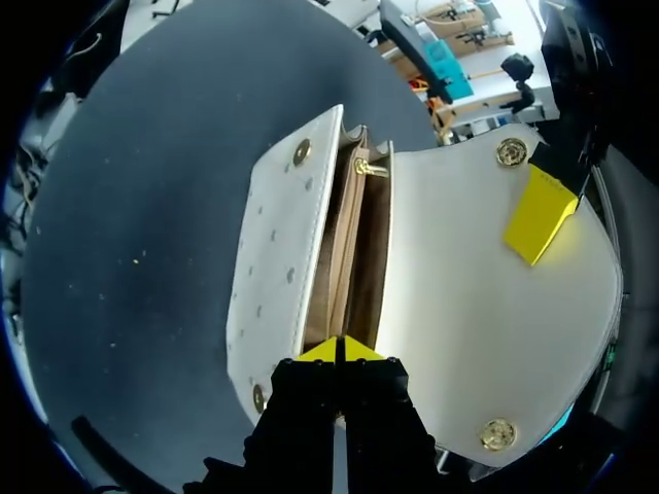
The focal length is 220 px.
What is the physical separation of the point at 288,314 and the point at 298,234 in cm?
4.5

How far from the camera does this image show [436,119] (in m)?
2.63

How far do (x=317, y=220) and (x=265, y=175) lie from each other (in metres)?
0.09

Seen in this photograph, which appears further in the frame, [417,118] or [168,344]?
[417,118]

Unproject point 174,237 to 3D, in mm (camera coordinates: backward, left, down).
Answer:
(-140, 135, -16)

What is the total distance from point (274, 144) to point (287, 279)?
165mm

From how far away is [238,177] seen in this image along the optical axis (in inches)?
7.08

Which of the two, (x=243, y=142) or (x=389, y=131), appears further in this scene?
(x=389, y=131)

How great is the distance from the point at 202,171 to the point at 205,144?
0.093ft

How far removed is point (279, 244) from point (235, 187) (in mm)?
94

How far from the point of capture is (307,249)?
4.45 inches

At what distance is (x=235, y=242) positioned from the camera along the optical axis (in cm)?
17.8

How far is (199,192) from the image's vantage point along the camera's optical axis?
0.15m

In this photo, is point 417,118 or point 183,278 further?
point 417,118

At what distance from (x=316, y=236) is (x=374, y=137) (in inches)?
11.84

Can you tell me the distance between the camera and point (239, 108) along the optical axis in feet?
0.57

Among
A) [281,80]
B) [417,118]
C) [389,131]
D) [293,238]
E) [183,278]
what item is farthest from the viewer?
[417,118]

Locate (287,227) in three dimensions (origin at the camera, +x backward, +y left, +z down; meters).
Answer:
(-0.128, 0.032, -0.017)

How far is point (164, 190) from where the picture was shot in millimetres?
131

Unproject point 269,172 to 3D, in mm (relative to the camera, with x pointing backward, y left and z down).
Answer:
(-162, 58, -68)

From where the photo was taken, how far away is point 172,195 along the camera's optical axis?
0.14 metres

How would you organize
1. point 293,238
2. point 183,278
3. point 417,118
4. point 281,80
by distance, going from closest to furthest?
point 293,238 → point 183,278 → point 281,80 → point 417,118

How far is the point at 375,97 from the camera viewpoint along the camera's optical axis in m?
0.35
